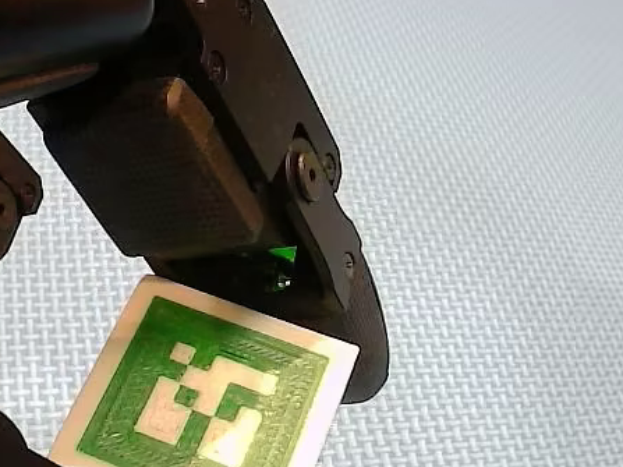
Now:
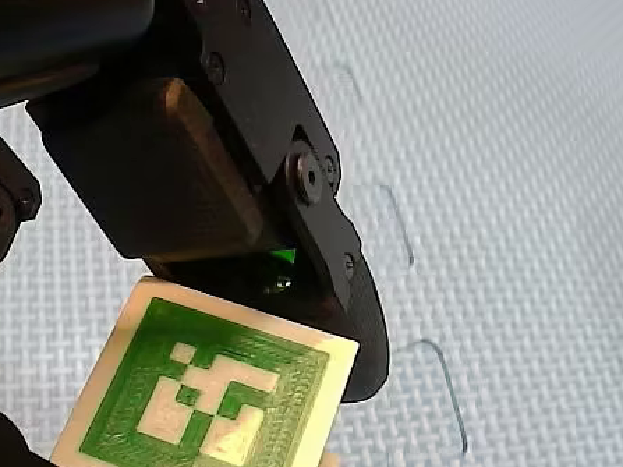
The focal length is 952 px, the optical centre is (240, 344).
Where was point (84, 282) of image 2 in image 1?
[48, 380]
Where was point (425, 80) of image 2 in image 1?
[365, 160]
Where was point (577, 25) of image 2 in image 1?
[515, 91]
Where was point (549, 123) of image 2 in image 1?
[484, 202]
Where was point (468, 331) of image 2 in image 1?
[401, 421]
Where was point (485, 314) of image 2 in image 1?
[417, 404]
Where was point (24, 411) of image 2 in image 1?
out of view
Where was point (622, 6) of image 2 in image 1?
[561, 65]
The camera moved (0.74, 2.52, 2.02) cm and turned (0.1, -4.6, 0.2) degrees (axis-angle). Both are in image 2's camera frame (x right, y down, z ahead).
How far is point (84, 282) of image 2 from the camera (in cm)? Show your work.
Match in image 1: (48, 380)
Lens distortion: small
Corrected for the turn = (48, 380) rotated by (-0.1, 4.6, -0.2) degrees = (127, 382)
Disparity in y = 382 - 282 = 100 px
Pixels from centre = 382 - 344 = 38 px
Depth = (focal length * move down - pixels from centre * move ahead) / disparity = (952 * 2.52 - 38 * 2.02) / 100 = (2399.04 - 76.76) / 100 = 2322.28 / 100 = 23.2 cm
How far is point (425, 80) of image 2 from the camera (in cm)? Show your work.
Match in image 1: (365, 160)
Lens distortion: too large to triangulate
Estimated depth ~ 31.1 cm
